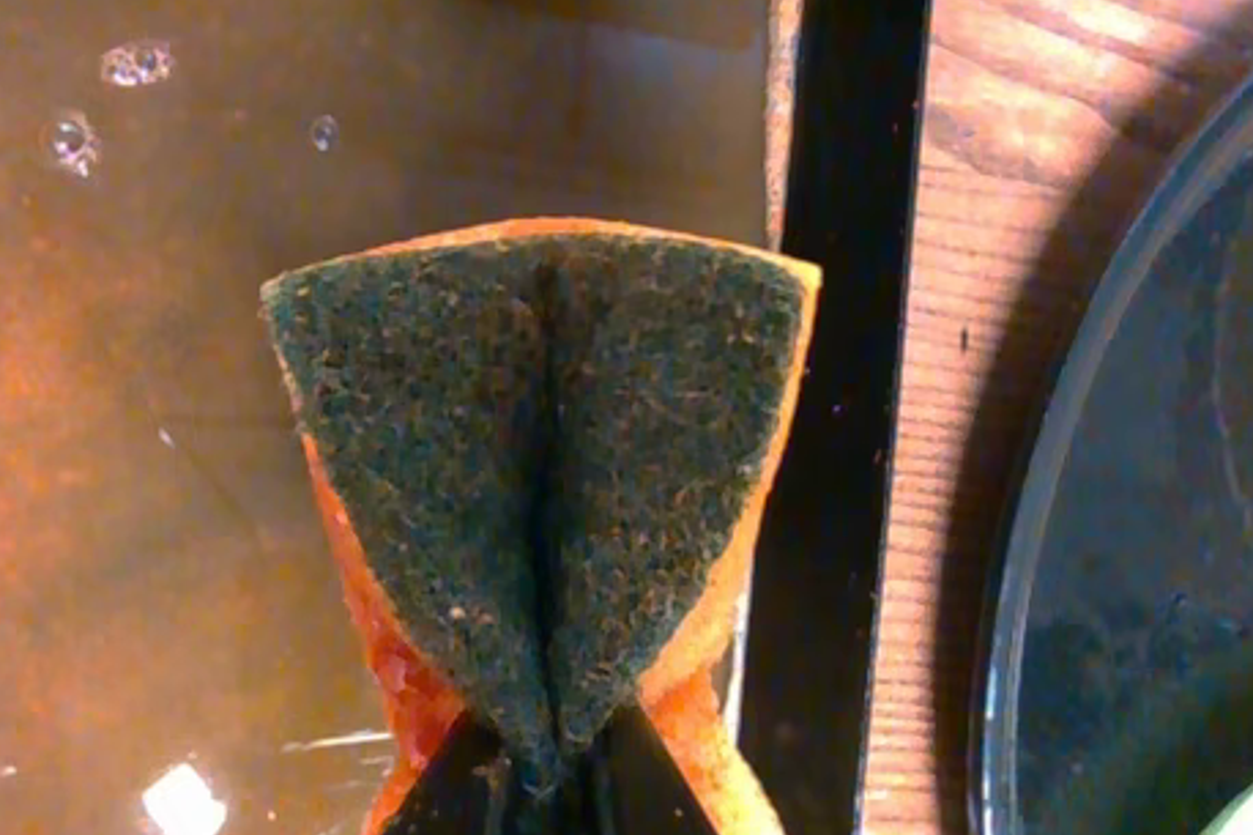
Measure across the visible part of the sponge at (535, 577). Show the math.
Physical size ≈ 5.7 cm
Endpoints: (533, 789), (541, 219)
Size in pixels = sqrt((541 - 533)^2 + (789 - 219)^2) = 570 px
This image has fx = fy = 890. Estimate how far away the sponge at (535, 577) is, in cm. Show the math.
Depth = focal length * physical size / size in pixels = 890 * 5.7 / 570 = 8.9 cm
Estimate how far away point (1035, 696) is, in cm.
18.3
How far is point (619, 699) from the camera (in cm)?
8.2
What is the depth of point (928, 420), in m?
0.185
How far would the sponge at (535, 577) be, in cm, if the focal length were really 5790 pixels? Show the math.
Depth = focal length * physical size / size in pixels = 5790 * 5.7 / 570 = 57.9 cm
